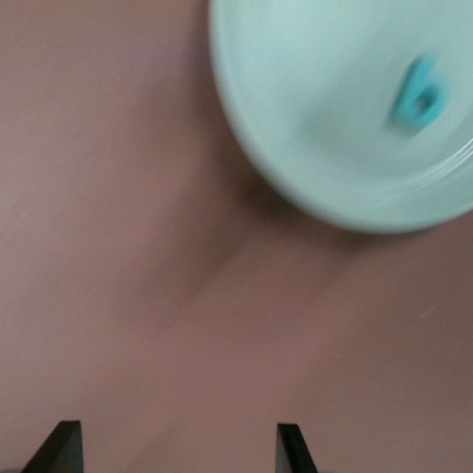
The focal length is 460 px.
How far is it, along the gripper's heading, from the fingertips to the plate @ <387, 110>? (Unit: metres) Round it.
roughly 0.10 metres
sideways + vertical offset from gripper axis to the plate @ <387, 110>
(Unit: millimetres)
107 millimetres right, 140 millimetres up
